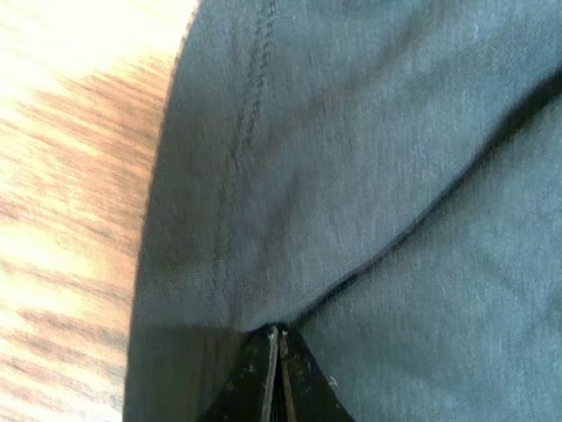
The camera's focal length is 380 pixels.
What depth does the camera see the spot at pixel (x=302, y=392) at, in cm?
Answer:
Approximately 6 cm.
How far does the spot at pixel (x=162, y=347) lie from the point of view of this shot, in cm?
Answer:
Approximately 9 cm.
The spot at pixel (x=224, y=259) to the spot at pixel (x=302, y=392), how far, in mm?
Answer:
I'd say 44 mm.
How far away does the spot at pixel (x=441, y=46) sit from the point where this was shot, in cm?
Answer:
It's 11 cm away.
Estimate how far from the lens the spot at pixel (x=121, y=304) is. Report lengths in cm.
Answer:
It's 9 cm away.
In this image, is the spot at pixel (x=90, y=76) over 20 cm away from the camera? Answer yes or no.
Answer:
No.
